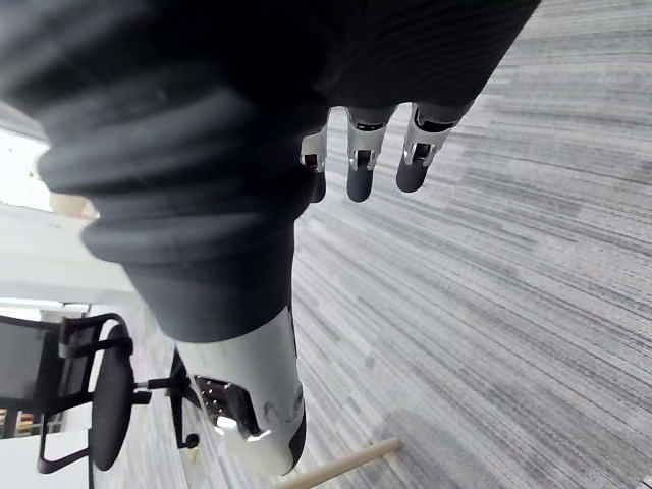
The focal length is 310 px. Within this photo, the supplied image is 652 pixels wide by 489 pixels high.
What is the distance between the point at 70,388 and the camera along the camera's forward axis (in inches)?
56.02

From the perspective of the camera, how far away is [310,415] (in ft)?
2.976

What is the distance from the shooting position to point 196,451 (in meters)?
1.403

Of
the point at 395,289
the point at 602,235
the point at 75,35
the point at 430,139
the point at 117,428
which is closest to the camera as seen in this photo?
the point at 75,35

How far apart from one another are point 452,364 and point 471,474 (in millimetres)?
198

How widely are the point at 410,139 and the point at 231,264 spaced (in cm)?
12.2

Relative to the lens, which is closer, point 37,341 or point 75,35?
point 75,35

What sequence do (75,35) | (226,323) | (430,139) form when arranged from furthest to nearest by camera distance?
(430,139) > (226,323) > (75,35)

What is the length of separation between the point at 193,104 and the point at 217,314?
0.122 feet

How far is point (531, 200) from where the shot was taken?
611 mm

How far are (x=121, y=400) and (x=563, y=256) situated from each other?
1425 millimetres

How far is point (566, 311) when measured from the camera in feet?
1.737

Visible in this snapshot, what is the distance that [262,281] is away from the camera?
6.2 cm

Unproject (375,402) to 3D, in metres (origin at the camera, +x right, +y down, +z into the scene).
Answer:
(0.141, 0.367, 0.766)

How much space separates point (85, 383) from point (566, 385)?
186.7 centimetres

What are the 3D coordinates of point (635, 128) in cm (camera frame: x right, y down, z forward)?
(53.4, -21.4, 50.8)

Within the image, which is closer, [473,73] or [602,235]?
[473,73]

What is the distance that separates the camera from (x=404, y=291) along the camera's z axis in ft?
2.532

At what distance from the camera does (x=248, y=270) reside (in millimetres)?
58

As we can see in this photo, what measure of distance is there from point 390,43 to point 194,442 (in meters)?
1.702

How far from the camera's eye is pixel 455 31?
6.4 cm

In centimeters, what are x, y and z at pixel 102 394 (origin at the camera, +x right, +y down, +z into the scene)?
(-91.1, 58.6, 128.8)

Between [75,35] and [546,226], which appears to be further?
[546,226]
